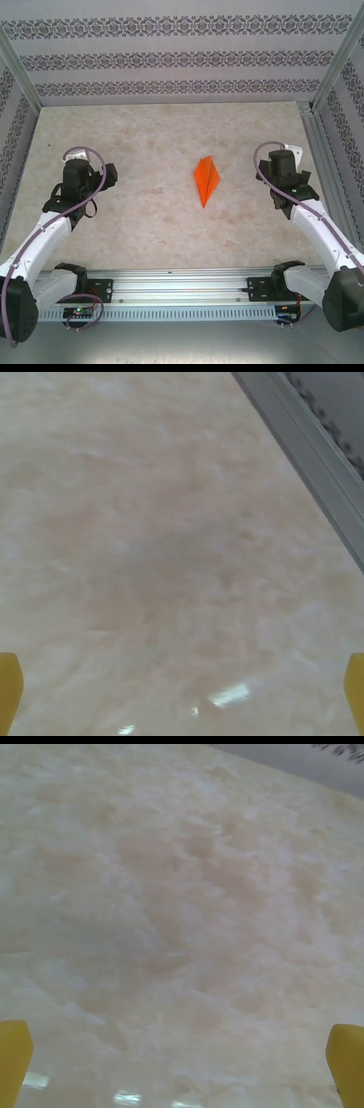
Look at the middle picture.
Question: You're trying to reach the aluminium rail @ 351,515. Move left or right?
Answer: right

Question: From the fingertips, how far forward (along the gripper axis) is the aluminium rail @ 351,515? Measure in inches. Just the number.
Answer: 9

